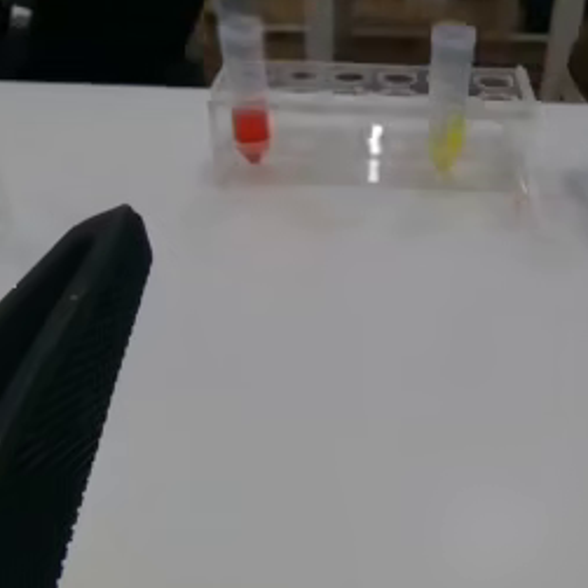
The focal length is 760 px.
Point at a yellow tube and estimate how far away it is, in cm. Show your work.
Position in the image: (446, 104)
Edge pixels: (445, 172), (454, 22)
Apparent size = √((454 − 445)² + (172 − 22)²) = 150 px
Real size ≈ 11.1 cm
Distance from the camera = focal length × real size / apparent size = 760 × 11.1 / 150 = 56.2 cm
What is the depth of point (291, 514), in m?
0.357
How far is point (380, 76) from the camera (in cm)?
60.7
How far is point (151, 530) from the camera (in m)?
0.349
